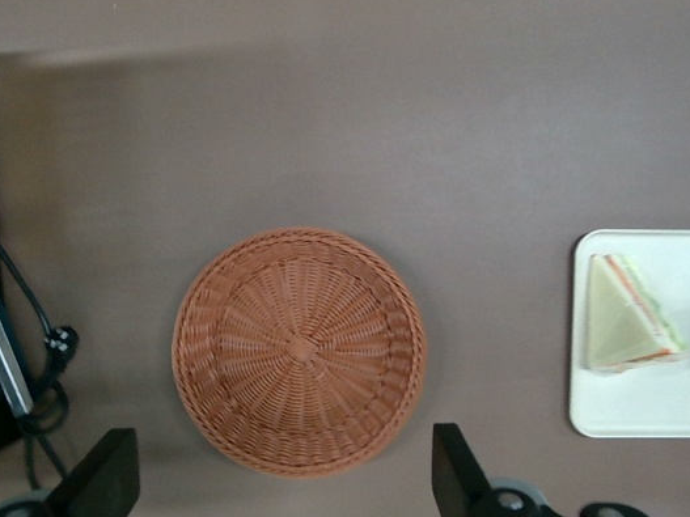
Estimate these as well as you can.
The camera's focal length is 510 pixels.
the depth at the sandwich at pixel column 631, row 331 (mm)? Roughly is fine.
Somewhere near 567 mm.

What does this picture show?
A round wicker basket sits empty on a grey surface, with a sandwich on a white tray to its right and black cables to its left.

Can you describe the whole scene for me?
The camera looks down on a plain grey surface with an empty, round, reddish-brown woven basket near the middle. On the right, a wedge-shaped sandwich rests on a white tray that is cut off by the edge of the picture. Black cables and a dark object with a silvery strip are at the left, and two dark gripper fingers show along the bottom.

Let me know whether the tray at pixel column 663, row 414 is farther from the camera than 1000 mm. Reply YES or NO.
NO

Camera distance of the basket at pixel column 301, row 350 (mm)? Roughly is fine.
About 629 mm.

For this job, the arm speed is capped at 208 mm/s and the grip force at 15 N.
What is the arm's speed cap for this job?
208 mm/s

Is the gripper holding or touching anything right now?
No, it looks empty.

